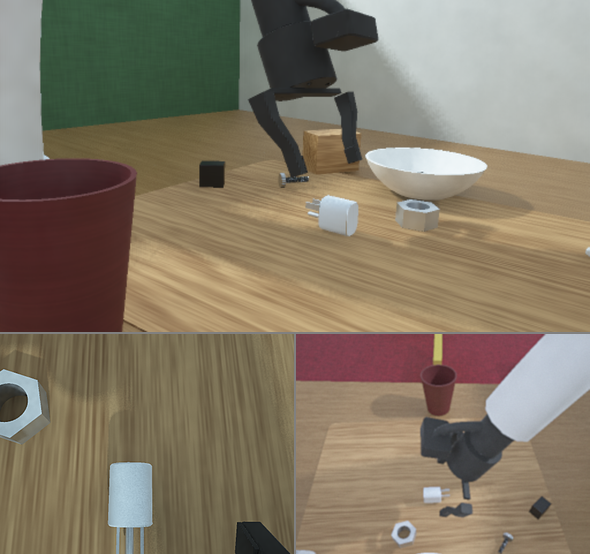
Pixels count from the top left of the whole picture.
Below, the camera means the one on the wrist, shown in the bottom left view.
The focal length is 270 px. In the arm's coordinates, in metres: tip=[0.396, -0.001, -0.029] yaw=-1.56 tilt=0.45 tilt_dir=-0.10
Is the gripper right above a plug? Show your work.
Plug: pixel (130, 502)
Spot straight below the gripper: (116, 524)
Offset right in the image ≈ 0.007 m
Offset up in the image ≈ 0.013 m
Image right, in the arm's axes = (cos(yaw), sin(yaw)) = (cos(-1.56), sin(-1.56)) = (0.011, -1.000)
Image up, in the arm's axes = (-sin(yaw), cos(yaw)) = (1.000, 0.011)
Move = offset right · image right + offset up · image up = 0.007 · (0.011, -1.000) + 0.013 · (1.000, 0.011) = (0.013, -0.007) m
Target = tip + move = (0.396, -0.001) + (0.013, -0.007) = (0.409, -0.008) m
Length of the move = √(0.013² + (-0.007)²) = 0.015 m
Lined up (within 0.02 m)? 0.015 < 0.02, so yes
